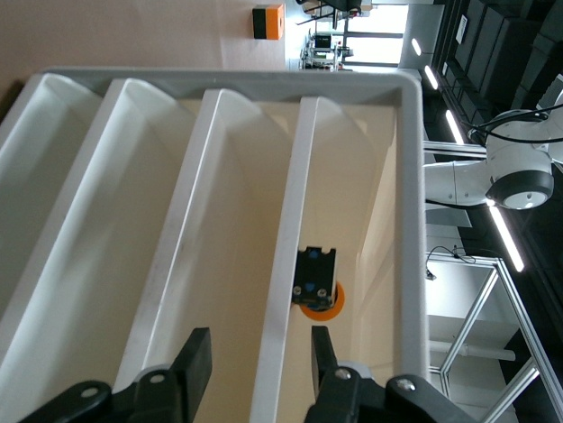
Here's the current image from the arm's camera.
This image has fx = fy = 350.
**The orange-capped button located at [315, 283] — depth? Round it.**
21 cm

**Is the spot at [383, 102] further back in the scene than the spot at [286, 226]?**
yes

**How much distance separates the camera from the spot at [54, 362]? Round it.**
20 cm

